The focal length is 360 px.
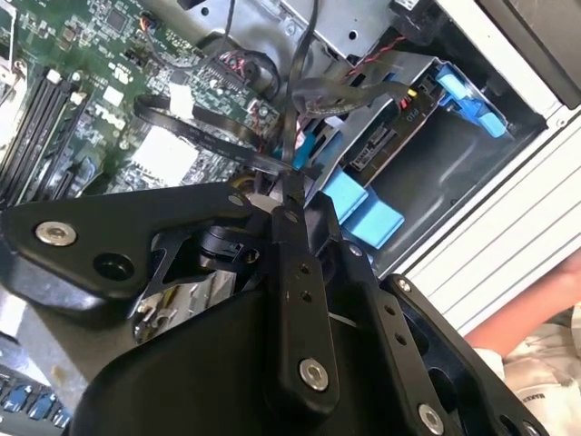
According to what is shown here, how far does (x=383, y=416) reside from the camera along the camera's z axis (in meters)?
0.068

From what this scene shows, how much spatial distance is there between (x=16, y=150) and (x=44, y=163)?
2.9 centimetres

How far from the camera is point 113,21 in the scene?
273mm

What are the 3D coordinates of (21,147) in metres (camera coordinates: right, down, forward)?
(-0.227, -0.059, 0.300)

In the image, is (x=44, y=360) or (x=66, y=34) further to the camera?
(x=66, y=34)

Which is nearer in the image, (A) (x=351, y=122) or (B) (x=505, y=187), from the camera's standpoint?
(A) (x=351, y=122)

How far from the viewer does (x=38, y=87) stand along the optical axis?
281 millimetres

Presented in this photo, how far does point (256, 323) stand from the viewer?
0.079 m

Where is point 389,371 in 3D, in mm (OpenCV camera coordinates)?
(20, 31, 72)

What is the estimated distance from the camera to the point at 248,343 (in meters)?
0.073

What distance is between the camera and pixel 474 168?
0.708 ft

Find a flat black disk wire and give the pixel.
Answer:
(213, 140)

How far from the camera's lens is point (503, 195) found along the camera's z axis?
0.390 meters

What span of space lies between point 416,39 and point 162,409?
205 millimetres

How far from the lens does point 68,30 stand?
0.890ft

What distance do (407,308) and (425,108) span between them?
0.112 metres

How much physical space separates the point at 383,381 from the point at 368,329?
1.5 cm

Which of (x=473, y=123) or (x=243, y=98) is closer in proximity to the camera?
(x=473, y=123)
